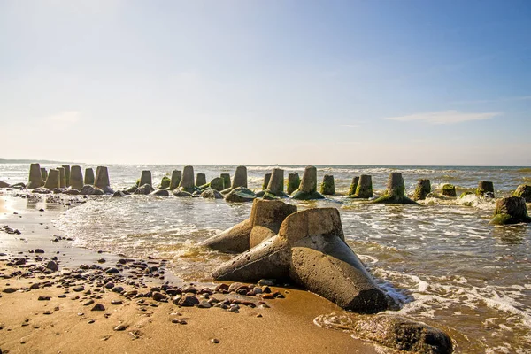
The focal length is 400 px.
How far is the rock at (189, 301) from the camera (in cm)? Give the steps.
Endpoints: (177, 302), (199, 302)
Real span ≈ 24.8 cm
Span in pixels = 199 − 177 = 22 px
Depth = focal length × real span / span in pixels = 400 × 24.8 / 22 = 450.9 cm
